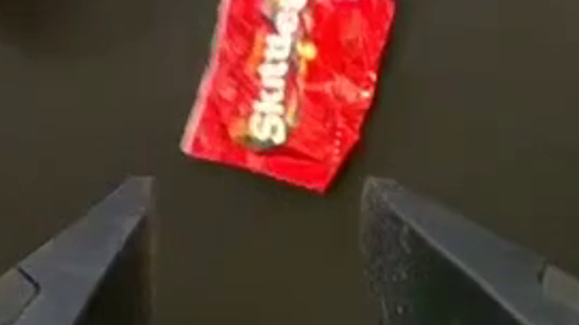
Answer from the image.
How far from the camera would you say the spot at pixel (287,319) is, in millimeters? 260 millimeters
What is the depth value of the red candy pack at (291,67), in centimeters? 26.2 centimeters
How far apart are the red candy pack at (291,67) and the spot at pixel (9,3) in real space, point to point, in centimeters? 16.6 centimeters
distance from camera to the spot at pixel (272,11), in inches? 10.5 inches
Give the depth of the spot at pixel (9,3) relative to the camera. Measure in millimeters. 334 millimeters
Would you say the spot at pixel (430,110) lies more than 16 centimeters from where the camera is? yes
